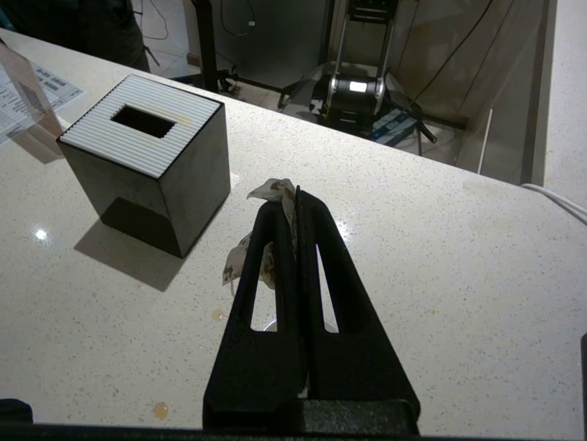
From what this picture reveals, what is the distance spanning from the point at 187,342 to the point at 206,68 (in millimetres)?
1416

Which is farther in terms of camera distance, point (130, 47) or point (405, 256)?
point (130, 47)

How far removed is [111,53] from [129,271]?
2.452 feet

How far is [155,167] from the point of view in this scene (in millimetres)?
379

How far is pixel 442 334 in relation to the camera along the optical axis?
0.450m

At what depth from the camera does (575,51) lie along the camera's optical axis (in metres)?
0.805

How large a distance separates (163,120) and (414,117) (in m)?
1.311

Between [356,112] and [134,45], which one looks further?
[356,112]

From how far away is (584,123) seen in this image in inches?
26.76

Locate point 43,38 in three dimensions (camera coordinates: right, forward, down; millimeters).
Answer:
(-600, 894, -436)

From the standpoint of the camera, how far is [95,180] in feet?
1.402

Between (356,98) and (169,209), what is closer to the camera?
(169,209)

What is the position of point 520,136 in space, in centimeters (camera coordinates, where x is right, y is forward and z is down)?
(45.3, 82.6, -16.9)

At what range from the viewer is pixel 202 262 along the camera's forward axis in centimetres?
49.5

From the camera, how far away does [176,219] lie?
0.433 m

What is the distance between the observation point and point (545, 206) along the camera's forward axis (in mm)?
568

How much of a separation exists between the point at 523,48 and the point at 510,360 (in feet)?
3.193

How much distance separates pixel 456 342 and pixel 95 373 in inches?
15.55

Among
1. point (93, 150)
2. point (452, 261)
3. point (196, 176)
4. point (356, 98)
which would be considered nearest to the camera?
point (93, 150)

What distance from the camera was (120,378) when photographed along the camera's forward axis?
0.407m

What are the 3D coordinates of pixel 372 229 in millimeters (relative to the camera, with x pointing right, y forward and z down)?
(104, 535, 13)

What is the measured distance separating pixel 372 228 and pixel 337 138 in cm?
17.4

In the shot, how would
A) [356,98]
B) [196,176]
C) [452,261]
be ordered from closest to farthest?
[196,176] < [452,261] < [356,98]
